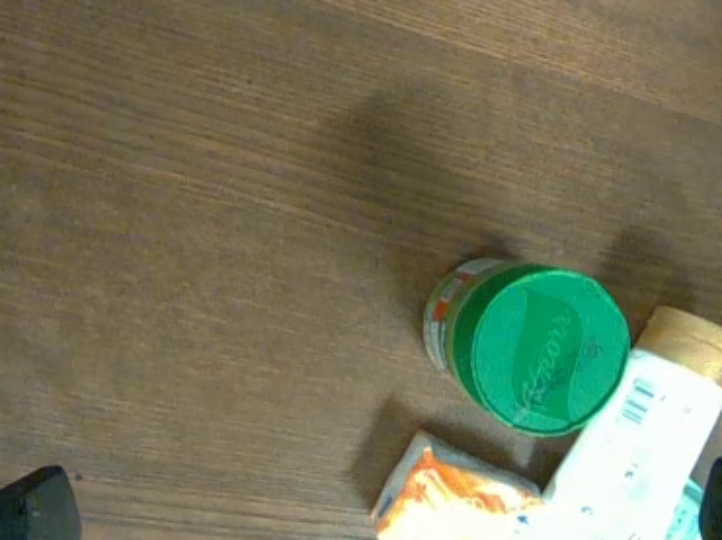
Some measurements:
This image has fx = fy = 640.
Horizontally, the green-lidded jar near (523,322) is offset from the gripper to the right.
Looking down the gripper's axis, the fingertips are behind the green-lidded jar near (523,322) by 5.4 inches.
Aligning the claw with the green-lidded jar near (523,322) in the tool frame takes 2.0 inches right and 2.0 inches down.
